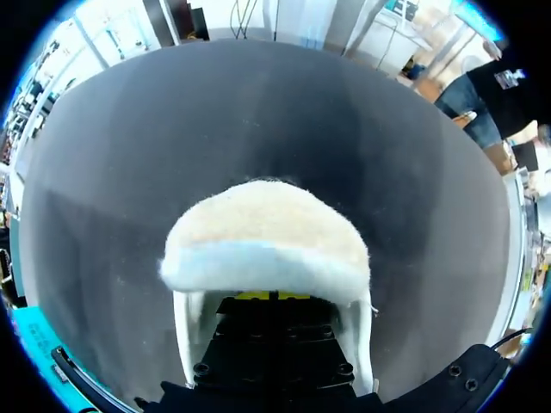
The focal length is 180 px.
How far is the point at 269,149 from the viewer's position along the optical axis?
0.154m

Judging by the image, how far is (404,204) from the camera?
0.504ft

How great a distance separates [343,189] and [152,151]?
0.189m

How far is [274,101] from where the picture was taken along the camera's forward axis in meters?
0.163

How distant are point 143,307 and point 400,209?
274 mm

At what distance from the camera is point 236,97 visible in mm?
162

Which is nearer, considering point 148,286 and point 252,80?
point 148,286

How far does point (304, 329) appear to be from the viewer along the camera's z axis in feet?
0.215

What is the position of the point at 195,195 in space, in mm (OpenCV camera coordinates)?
(-66, -13, 144)

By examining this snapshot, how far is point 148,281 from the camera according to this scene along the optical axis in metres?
0.129

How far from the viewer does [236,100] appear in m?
0.161

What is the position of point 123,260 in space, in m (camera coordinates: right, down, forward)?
(-0.150, 0.049, 0.130)

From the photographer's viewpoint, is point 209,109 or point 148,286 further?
point 209,109

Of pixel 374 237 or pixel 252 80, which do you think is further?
pixel 252 80

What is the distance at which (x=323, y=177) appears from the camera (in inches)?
5.99

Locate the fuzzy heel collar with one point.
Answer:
[268, 233]

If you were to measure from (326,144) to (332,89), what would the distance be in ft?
0.275

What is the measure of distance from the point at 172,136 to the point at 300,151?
0.127m
